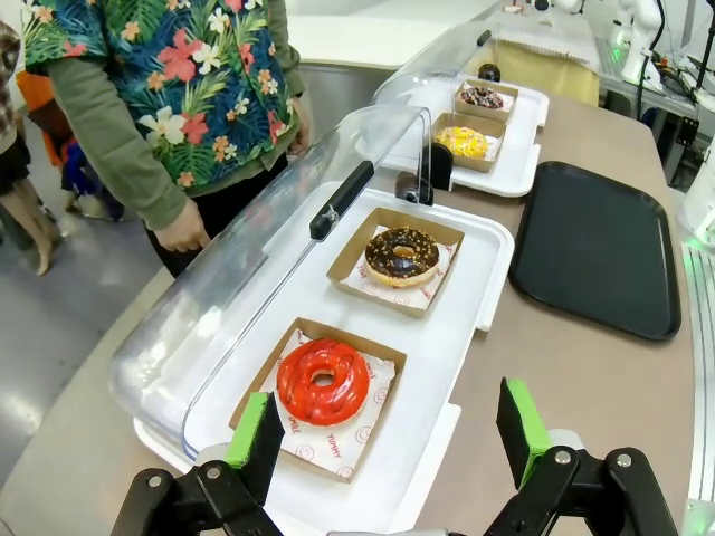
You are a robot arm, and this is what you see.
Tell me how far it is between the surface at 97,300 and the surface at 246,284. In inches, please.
75.4 inches
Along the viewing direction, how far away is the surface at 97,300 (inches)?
68.3 inches
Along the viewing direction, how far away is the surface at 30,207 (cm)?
173.3 centimeters
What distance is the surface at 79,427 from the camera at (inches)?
51.0 inches
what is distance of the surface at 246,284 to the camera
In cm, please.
26.7 centimeters
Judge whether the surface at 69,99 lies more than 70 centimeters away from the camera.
no
